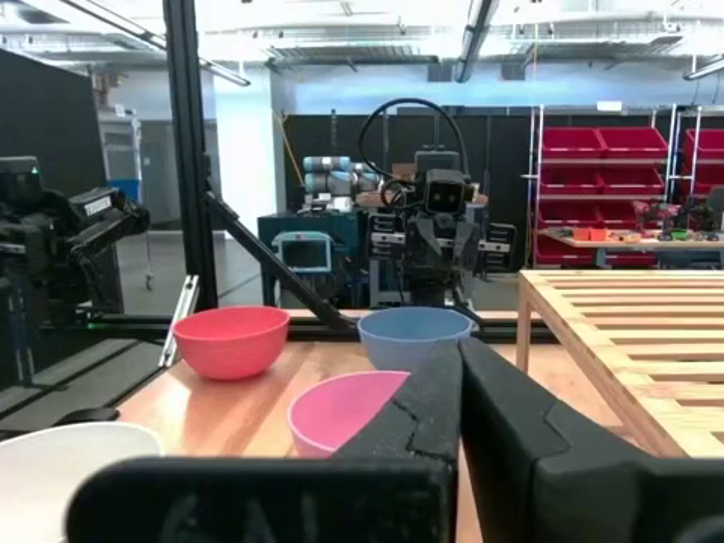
viewer distance to point (x=104, y=395): 63 centimeters
viewer distance to point (x=12, y=411): 254 centimeters
viewer distance to point (x=638, y=162): 385 centimeters
viewer distance to point (x=195, y=183): 76 centimeters
viewer distance to point (x=665, y=447): 17 centimeters
